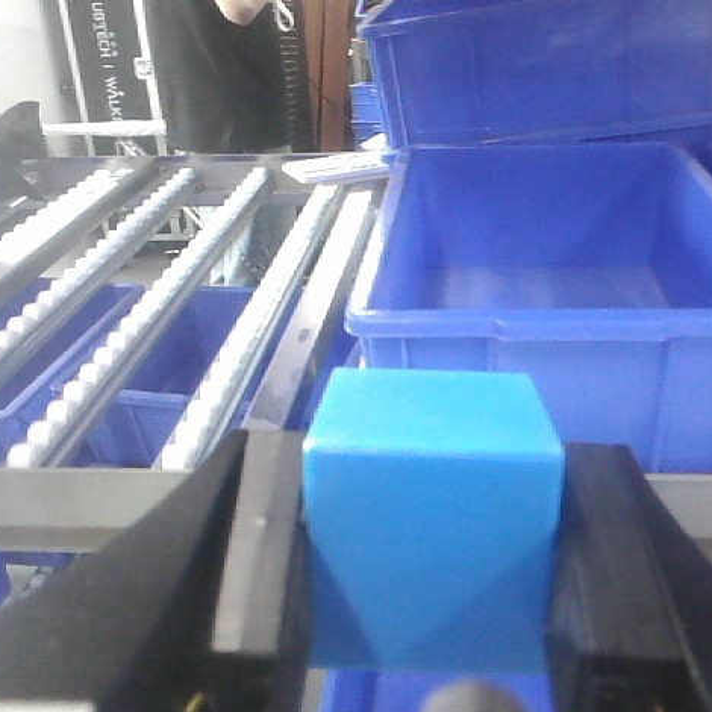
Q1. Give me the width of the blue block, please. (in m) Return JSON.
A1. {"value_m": 0.033}

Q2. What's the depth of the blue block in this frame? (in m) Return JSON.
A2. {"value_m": 0.092}

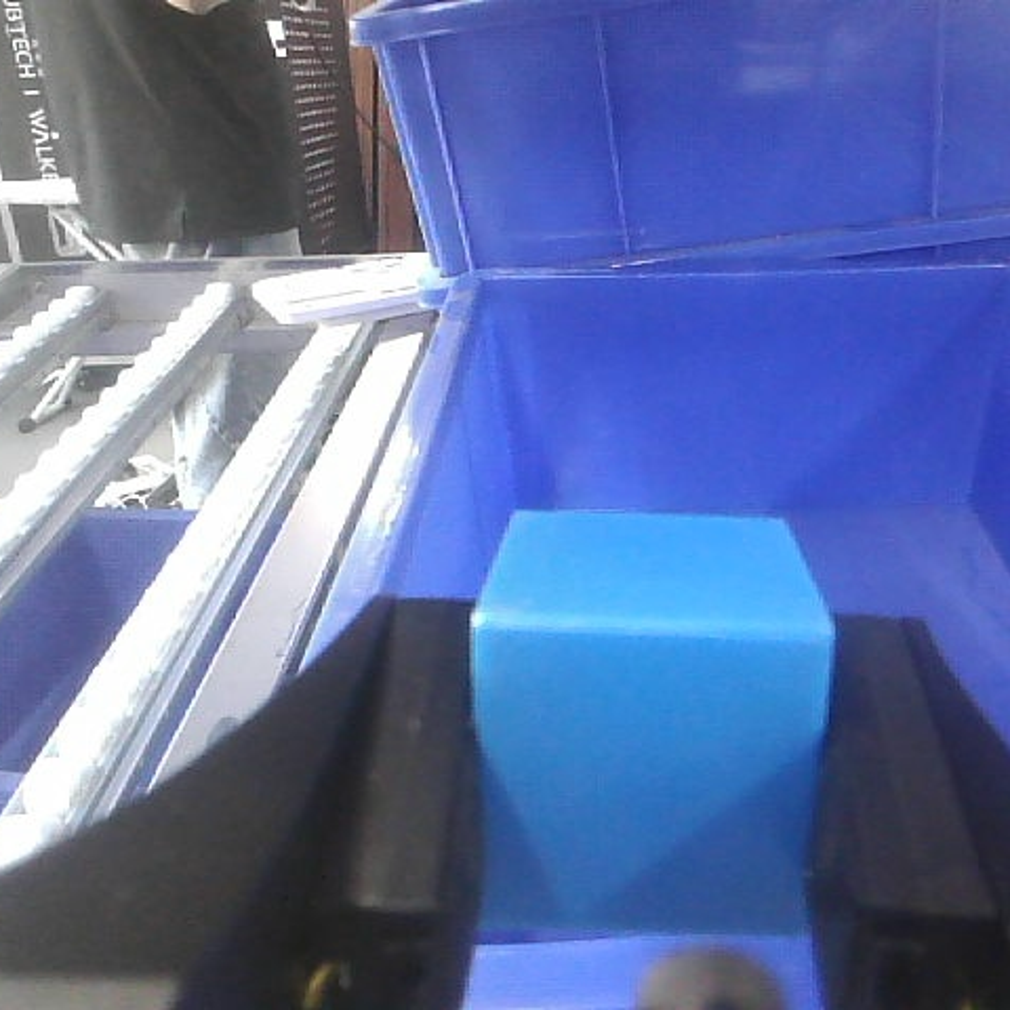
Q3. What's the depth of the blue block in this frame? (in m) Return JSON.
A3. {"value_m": 0.098}

